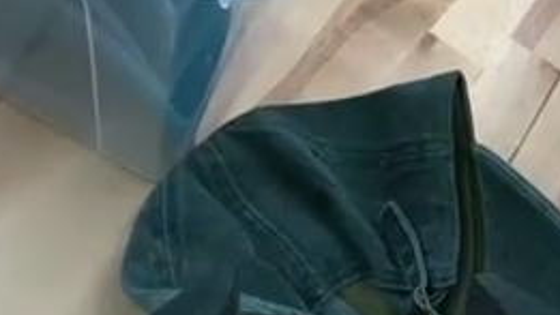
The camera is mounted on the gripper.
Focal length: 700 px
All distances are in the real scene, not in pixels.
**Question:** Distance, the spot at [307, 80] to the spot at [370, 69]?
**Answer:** Looks like 0.043 meters.

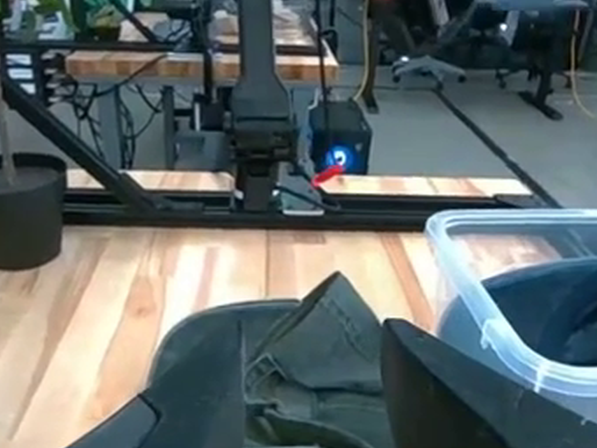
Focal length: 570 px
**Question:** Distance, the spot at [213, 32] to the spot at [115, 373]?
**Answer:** Looks like 1.426 meters.

